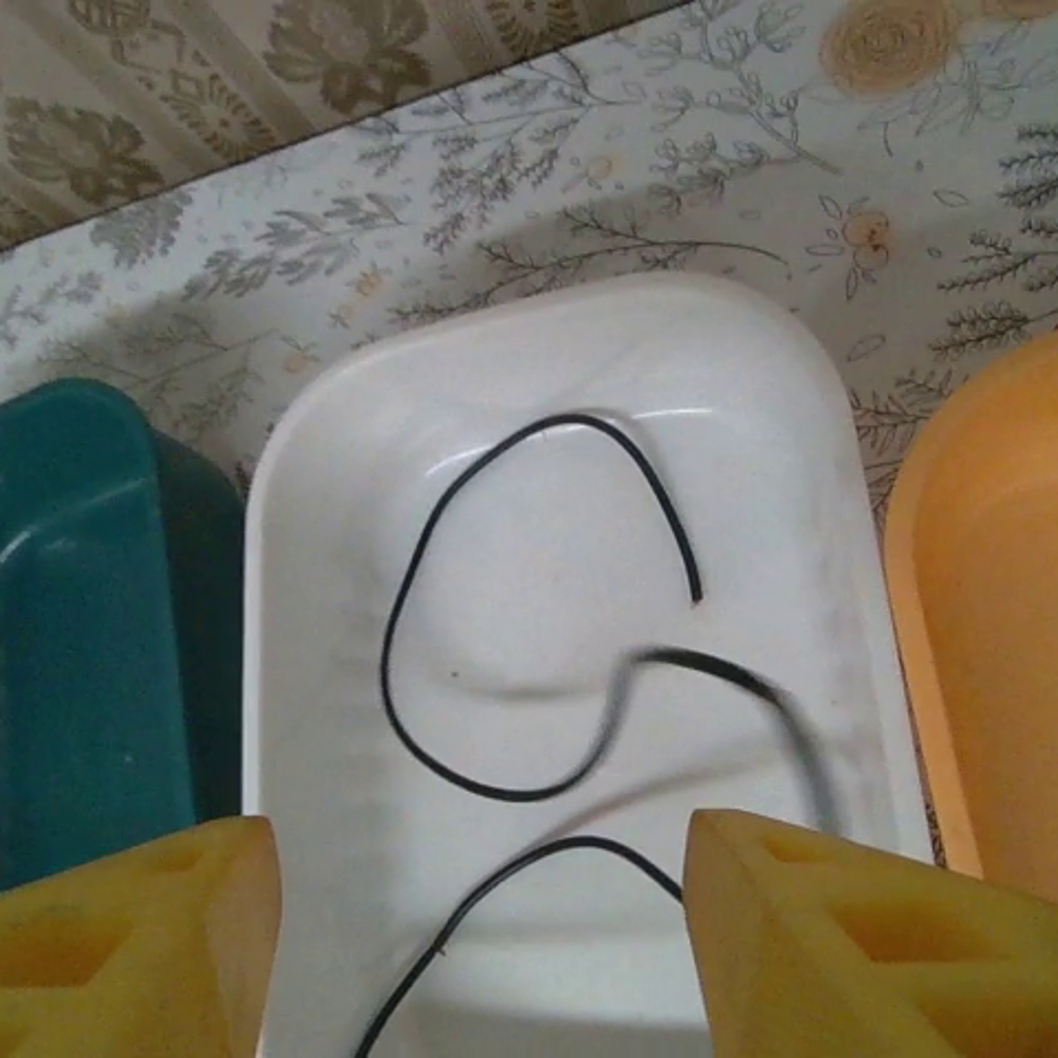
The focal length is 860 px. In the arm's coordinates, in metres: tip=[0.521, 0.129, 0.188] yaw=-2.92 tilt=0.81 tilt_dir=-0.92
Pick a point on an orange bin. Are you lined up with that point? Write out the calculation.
Orange bin: pixel (1030, 501)
Spot straight below the gripper: (716, 800)
Gap right in the picture ≈ 0.089 m
Gap up in the picture ≈ 0.074 m
Picture right, in the arm's axes = (cos(yaw), sin(yaw)) = (cos(-2.92), sin(-2.92)) = (-0.976, -0.220)
Picture up, in the arm's axes = (-sin(yaw), cos(yaw)) = (0.220, -0.976)
Move = gap right × picture right + gap up × picture up = 0.089 × (-0.976, -0.220) + 0.074 × (0.220, -0.976) = (-0.071, -0.092) m
Target = tip + move = (0.521, 0.129) + (-0.071, -0.092) = (0.450, 0.037) m
Length of the move = √((-0.071)² + (-0.092)²) = 0.116 m
Lined up (within 0.02 m)? 0.116 ≥ 0.02, so no
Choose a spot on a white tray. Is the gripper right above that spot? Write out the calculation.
White tray: pixel (549, 574)
Spot straight below the gripper: (716, 800)
Gap right in the picture ≈ -0.045 m
Gap up in the picture ≈ 0.071 m
Picture right, in the arm's axes = (cos(yaw), sin(yaw)) = (cos(-2.92), sin(-2.92)) = (-0.976, -0.220)
Picture up, in the arm's axes = (-sin(yaw), cos(yaw)) = (0.220, -0.976)
Move = gap right × picture right + gap up × picture up = -0.045 × (-0.976, -0.220) + 0.071 × (0.220, -0.976) = (0.060, -0.059) m
Target = tip + move = (0.521, 0.129) + (0.060, -0.059) = (0.581, 0.070) m
Length of the move = √(0.060² + (-0.059)²) = 0.084 m
Lined up (within 0.02 m)? 0.084 ≥ 0.02, so no
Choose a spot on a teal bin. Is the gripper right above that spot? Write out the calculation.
Teal bin: pixel (31, 666)
Spot straight below the gripper: (716, 800)
Gap right in the picture ≈ -0.272 m
Gap up in the picture ≈ 0.055 m
Picture right, in the arm's axes = (cos(yaw), sin(yaw)) = (cos(-2.92), sin(-2.92)) = (-0.976, -0.220)
Picture up, in the arm's axes = (-sin(yaw), cos(yaw)) = (0.220, -0.976)
Move = gap right × picture right + gap up × picture up = -0.272 × (-0.976, -0.220) + 0.055 × (0.220, -0.976) = (0.278, 0.006) m
Target = tip + move = (0.521, 0.129) + (0.278, 0.006) = (0.799, 0.135) m
Length of the move = √(0.278² + 0.006²) = 0.278 m
Lined up (within 0.02 m)? 0.278 ≥ 0.02, so no
